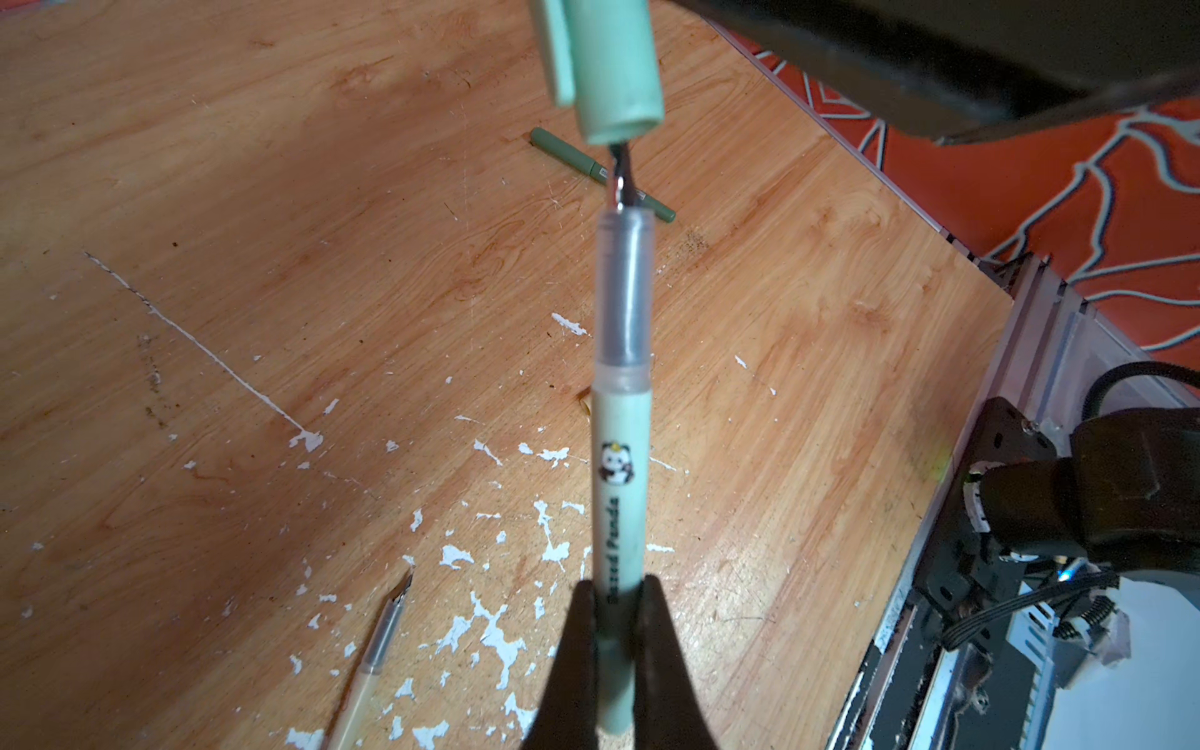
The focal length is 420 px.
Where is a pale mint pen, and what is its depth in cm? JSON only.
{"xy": [619, 597], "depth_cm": 8.2}
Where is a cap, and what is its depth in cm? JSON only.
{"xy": [594, 37], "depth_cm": 5.7}
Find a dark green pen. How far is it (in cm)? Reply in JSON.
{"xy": [547, 142], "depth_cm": 35.6}
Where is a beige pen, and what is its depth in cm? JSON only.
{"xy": [352, 712], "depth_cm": 20.8}
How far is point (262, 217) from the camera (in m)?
0.288
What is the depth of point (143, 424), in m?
0.234
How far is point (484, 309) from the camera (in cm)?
30.3
